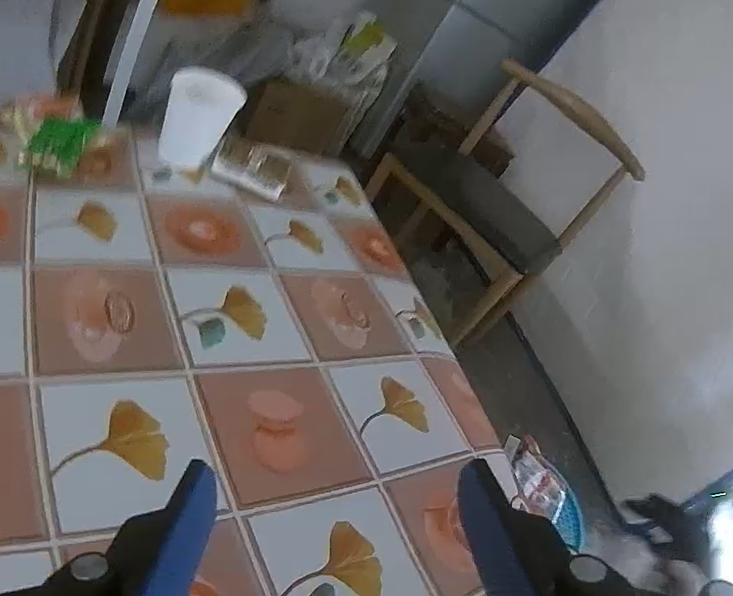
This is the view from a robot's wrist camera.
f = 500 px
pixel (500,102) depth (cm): 118.3
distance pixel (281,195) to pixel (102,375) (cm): 30.5
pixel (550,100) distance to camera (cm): 111.2
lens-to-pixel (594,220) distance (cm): 146.0
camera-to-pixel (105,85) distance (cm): 131.7
